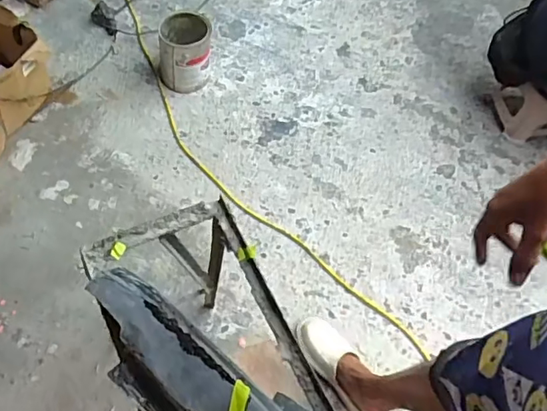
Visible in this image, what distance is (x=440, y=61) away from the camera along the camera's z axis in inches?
74.74

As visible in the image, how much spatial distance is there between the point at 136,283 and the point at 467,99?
55.98 inches

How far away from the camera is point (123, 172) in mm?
1562

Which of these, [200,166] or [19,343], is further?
[200,166]

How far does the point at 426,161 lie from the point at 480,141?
0.20 meters

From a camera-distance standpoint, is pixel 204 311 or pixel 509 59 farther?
pixel 509 59

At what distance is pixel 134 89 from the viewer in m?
1.75

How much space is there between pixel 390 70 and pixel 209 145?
2.225 feet

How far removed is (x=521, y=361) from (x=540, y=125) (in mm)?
1211

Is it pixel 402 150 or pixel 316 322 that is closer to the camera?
pixel 316 322

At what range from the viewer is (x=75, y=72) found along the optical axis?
67.64 inches

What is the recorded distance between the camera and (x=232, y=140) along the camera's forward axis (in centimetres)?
165.0

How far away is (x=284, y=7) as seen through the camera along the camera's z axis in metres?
1.97

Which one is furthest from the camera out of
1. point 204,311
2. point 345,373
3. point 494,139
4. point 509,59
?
point 494,139

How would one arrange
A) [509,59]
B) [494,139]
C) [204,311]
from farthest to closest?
1. [494,139]
2. [509,59]
3. [204,311]

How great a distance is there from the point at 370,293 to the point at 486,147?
63.5cm

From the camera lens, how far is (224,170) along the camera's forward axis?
1.59 m

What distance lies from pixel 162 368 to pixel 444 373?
0.44m

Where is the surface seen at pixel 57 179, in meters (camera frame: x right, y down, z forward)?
(-0.652, -0.079, 1.529)

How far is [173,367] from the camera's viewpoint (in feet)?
2.09

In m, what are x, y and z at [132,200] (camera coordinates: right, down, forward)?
(-0.416, -0.015, 1.525)

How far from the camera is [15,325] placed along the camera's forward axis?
1.29 meters

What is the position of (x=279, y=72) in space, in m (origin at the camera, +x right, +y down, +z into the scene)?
(0.015, -0.453, 1.807)
